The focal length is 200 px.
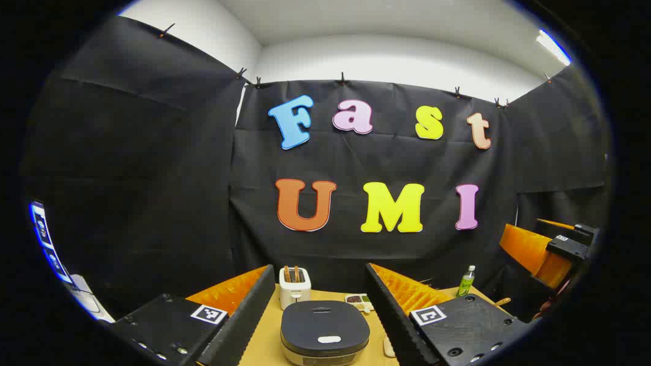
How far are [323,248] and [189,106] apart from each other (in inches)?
40.12

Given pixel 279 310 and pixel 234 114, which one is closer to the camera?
pixel 279 310

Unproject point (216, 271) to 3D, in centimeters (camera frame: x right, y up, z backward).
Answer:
(-57.2, -52.4, -80.0)

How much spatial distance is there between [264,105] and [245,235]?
0.86 m

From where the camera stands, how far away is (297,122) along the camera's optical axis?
1.04 metres

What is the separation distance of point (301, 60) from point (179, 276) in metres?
2.10

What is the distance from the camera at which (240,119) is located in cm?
101.5

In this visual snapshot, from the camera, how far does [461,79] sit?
1207mm

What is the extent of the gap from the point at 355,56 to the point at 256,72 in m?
0.97

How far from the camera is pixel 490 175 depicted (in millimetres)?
811

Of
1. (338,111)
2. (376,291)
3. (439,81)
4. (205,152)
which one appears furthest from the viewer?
(439,81)

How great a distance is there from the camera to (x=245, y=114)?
40.25 inches

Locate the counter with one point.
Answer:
(267,357)

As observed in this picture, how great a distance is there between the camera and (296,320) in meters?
0.38

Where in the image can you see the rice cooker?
(324,333)

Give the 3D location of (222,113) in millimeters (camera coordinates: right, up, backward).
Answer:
(-551, 423, -876)

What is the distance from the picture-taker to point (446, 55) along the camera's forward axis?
1.29 meters

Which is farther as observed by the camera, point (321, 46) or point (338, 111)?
point (321, 46)

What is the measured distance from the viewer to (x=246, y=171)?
3.226ft
